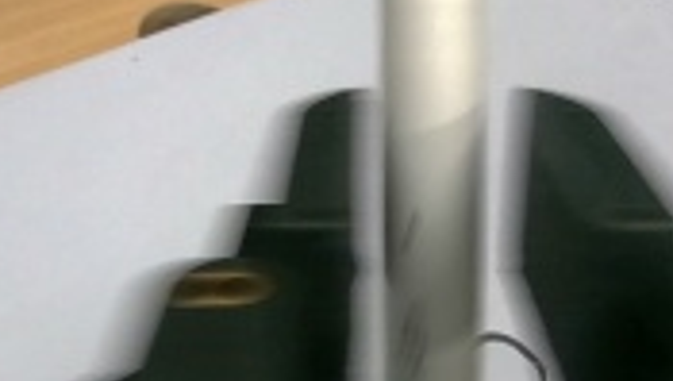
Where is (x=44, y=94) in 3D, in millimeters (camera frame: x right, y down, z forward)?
(-117, -39, 343)

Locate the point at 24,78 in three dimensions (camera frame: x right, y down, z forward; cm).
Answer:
(-13.5, -4.9, 37.3)

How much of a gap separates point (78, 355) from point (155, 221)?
0.060 m

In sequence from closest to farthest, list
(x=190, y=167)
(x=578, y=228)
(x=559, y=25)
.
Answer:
(x=578, y=228), (x=190, y=167), (x=559, y=25)

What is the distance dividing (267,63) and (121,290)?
13.5cm

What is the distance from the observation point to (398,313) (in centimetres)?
9.7

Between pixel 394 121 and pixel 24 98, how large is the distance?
0.279m

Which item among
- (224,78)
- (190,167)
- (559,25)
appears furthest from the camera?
(559,25)

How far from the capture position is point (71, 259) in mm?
291

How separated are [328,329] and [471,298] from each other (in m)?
0.026

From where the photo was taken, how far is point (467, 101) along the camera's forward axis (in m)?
0.095

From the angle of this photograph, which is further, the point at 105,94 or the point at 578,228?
the point at 105,94

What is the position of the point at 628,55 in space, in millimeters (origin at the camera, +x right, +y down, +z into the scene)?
(150, -69, 420)

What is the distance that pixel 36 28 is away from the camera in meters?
0.399

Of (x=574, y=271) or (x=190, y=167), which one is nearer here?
(x=574, y=271)

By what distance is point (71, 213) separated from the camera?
1.001ft

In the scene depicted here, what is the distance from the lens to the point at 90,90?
1.144 ft

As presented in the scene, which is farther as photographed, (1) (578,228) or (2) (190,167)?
(2) (190,167)

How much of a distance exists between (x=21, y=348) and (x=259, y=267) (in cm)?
21.4

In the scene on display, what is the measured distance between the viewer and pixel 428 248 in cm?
9.7

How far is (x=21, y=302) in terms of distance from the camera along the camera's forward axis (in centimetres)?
27.8

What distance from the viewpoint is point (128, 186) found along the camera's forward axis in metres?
0.317

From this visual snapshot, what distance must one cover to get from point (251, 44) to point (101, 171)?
10.0 centimetres
